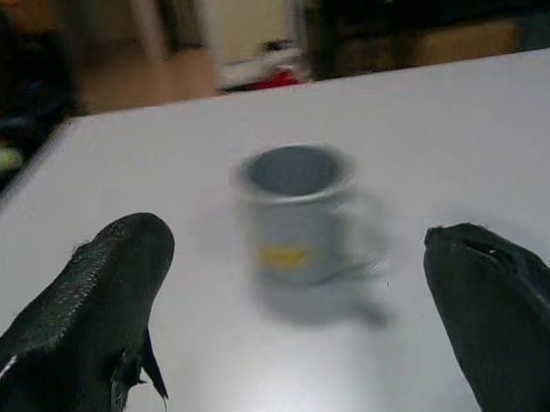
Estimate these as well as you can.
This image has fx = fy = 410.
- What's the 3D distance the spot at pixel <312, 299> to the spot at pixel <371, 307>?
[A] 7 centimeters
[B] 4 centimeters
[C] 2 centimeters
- [B] 4 centimeters
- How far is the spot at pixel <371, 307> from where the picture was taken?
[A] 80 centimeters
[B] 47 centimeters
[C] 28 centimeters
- [C] 28 centimeters
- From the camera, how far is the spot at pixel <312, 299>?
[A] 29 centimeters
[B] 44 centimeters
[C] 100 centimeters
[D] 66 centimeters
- [A] 29 centimeters
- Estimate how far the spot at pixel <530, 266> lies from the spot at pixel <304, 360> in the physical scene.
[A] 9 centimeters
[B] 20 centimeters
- [B] 20 centimeters
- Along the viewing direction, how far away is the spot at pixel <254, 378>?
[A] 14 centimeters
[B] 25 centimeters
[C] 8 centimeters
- [B] 25 centimeters
